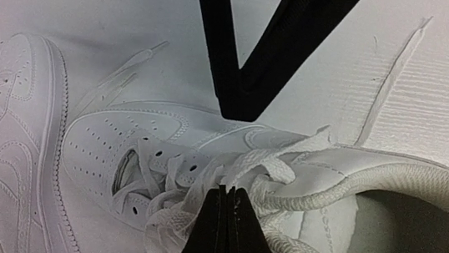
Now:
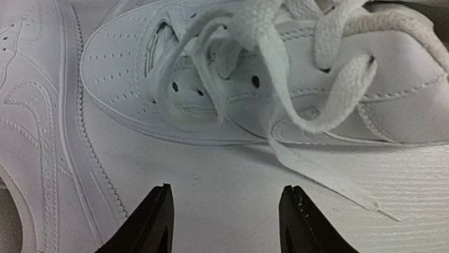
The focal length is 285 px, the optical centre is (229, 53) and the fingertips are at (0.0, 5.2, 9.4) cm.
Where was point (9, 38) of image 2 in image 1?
[2, 94]
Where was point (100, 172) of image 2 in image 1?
[66, 225]
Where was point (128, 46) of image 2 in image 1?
[104, 154]
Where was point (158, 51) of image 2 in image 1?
[125, 175]
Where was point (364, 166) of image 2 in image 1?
out of view
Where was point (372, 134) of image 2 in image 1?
out of view
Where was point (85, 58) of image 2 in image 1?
[66, 142]
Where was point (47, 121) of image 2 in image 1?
[26, 179]
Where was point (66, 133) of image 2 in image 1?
[41, 189]
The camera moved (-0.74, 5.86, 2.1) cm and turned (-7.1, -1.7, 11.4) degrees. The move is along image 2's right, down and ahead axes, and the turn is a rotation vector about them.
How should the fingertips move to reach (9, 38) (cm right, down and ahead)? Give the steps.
Match in image 1: (2, 94)
Lens distortion: too large to triangulate
Depth by eye ≈ 17.1 cm
Right of the camera ≈ -16.7 cm
Down from the camera ≈ -1.1 cm
From the fingertips = (right, down, depth) - fingertips = (-16.7, -1.1, 17.1) - (0.0, 5.2, 9.4) = (-16.7, -6.3, 7.7) cm
Between the fingers? no
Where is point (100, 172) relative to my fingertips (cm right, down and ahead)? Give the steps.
Match in image 1: (66, 225)
Lens distortion: too large to triangulate
Depth by eye ≈ 19.4 cm
Right of the camera ≈ -10.1 cm
Down from the camera ≈ 9.3 cm
From the fingertips = (right, down, depth) - fingertips = (-10.1, 9.3, 19.4) - (0.0, 5.2, 9.4) = (-10.1, 4.1, 10.0) cm
Between the fingers? no
